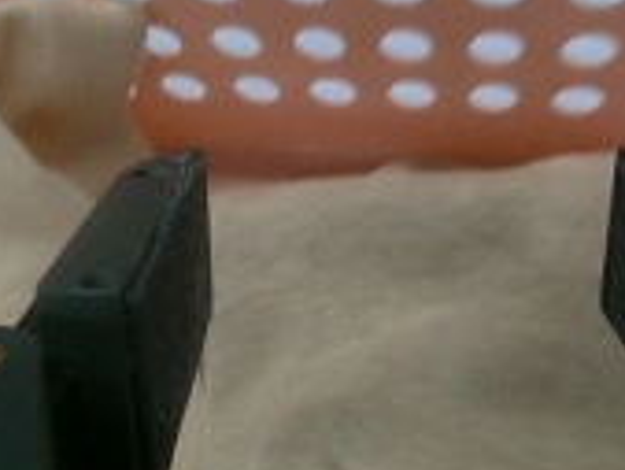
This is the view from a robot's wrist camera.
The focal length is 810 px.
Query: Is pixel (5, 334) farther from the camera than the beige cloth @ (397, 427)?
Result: No.
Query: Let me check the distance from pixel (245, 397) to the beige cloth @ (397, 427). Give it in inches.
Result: 1.0 inches.
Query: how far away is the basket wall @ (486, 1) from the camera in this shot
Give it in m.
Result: 0.119 meters.
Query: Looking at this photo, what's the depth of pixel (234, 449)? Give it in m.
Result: 0.130 meters.
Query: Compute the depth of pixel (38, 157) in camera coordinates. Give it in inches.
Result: 5.0 inches.
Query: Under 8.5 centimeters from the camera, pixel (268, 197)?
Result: No.
